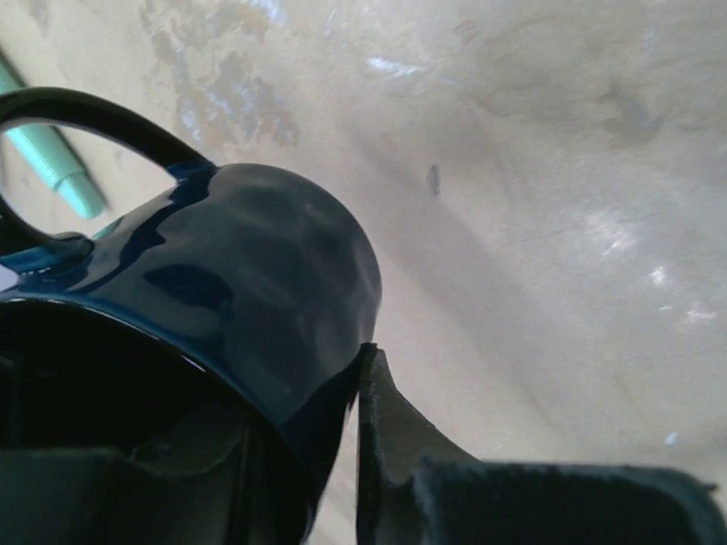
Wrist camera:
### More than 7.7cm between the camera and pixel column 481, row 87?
Yes.

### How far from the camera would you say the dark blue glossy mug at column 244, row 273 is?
About 11.0cm.

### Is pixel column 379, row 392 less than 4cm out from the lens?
No.

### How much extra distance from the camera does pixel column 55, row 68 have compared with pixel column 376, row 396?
26.2cm, approximately.

